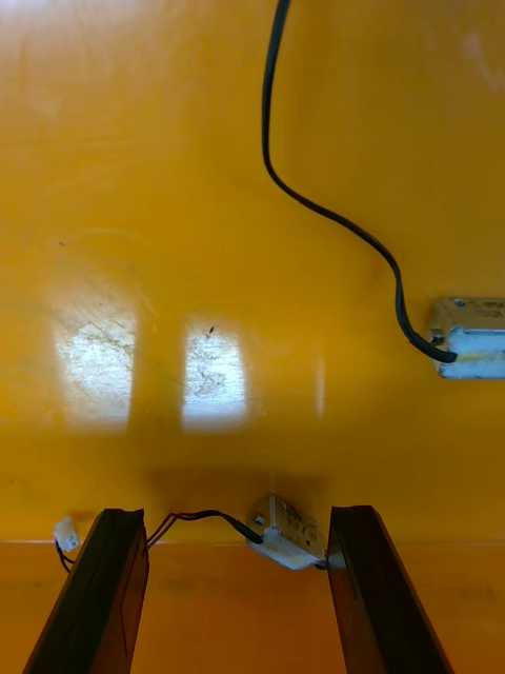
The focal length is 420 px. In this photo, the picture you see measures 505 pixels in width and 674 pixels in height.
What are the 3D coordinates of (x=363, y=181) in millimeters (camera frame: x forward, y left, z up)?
(63, -19, 22)

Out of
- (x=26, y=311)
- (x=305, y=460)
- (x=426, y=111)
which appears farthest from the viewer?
(x=305, y=460)

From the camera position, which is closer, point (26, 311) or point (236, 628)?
point (26, 311)

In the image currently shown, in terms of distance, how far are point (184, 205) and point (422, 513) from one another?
103 millimetres

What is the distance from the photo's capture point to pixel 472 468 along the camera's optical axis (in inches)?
3.98

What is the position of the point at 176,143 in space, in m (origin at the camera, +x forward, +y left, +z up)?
(0.061, 0.010, 0.027)

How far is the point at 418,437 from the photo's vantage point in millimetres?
96

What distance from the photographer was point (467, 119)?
5.8 centimetres

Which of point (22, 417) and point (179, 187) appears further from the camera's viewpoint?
point (22, 417)

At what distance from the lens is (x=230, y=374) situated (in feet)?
0.28

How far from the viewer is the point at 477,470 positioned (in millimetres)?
102

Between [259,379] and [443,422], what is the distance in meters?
0.04

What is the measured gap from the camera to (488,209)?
0.07 m

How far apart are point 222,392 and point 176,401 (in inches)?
0.43

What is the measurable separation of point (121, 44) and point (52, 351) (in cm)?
5.8

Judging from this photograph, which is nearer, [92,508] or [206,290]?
[206,290]

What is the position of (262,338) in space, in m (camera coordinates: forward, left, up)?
(0.081, -0.004, -0.002)

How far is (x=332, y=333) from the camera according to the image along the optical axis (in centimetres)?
8.0

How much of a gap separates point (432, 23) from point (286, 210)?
0.03 metres

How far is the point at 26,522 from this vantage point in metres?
0.12

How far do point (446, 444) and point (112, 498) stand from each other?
8.9cm

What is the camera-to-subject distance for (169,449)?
0.334 feet

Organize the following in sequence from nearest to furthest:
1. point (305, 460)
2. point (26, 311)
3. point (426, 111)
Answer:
point (426, 111) → point (26, 311) → point (305, 460)
